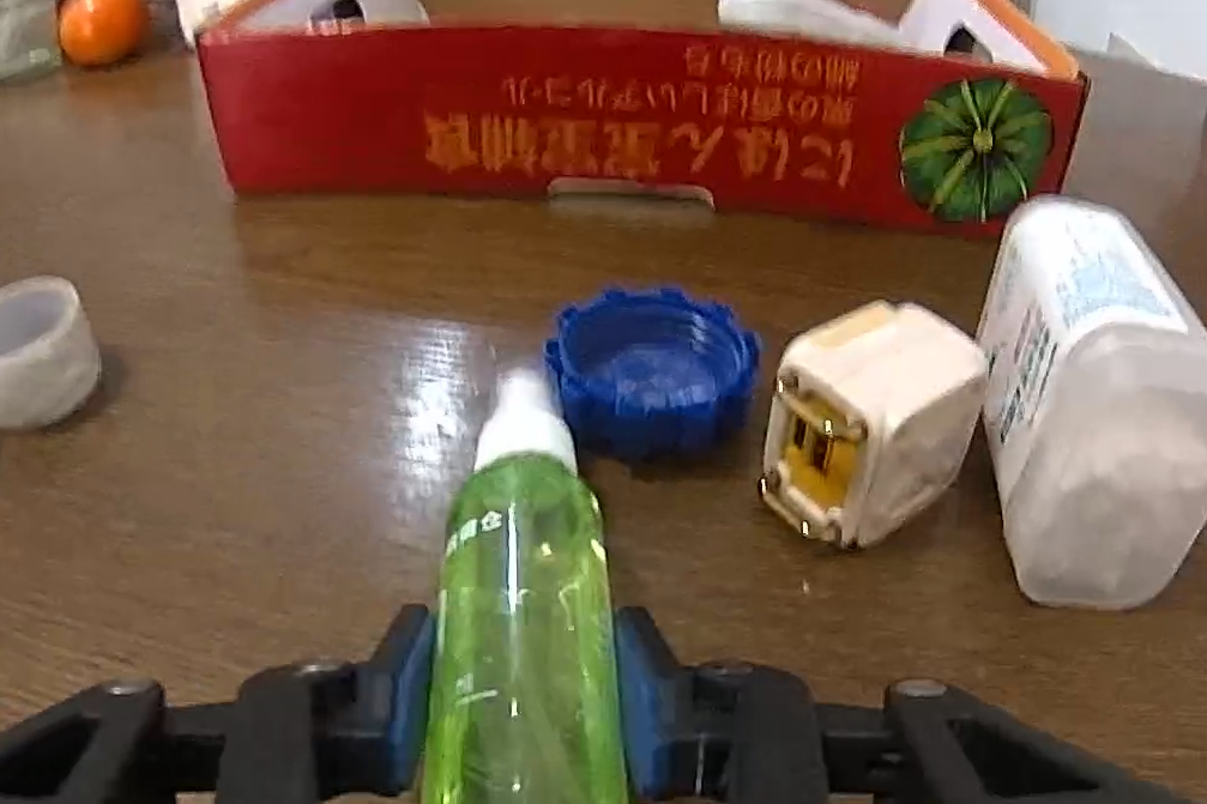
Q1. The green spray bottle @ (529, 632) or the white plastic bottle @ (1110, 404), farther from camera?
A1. The white plastic bottle.

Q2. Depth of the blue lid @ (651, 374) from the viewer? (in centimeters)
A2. ~22.8 cm.

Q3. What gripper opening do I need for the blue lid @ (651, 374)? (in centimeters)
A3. ~5.2 cm.

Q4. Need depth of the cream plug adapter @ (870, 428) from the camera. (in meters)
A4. ~0.173 m.

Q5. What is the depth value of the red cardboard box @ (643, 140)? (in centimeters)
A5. ~30.3 cm.

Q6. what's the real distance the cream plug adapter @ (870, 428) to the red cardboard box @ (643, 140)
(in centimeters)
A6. ~16.6 cm.

